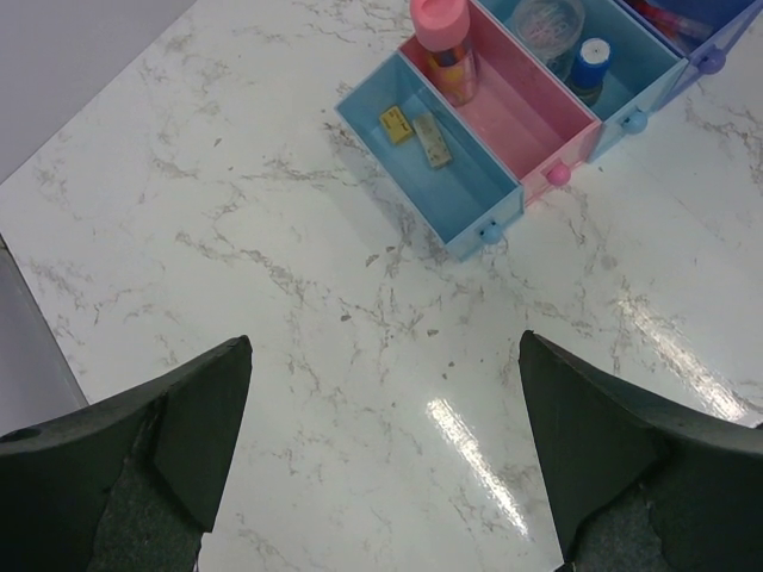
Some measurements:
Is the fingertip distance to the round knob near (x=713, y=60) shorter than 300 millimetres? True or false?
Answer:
false
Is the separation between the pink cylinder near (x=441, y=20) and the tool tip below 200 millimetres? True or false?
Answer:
false
